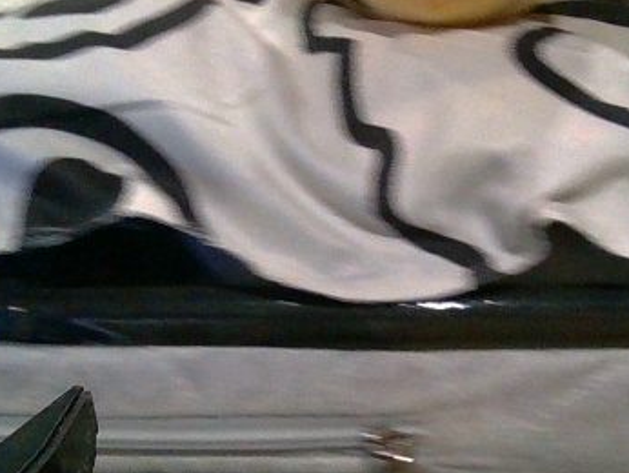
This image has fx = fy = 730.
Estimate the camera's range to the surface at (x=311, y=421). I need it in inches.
8.9 inches.
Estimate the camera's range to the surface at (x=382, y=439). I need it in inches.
8.9 inches.
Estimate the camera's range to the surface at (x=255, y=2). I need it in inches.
11.0 inches.
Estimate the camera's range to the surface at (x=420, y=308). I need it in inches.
8.1 inches.
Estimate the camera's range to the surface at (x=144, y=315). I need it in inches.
8.2 inches.
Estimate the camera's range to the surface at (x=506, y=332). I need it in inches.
8.1 inches.
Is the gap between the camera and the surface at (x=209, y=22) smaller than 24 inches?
Yep.
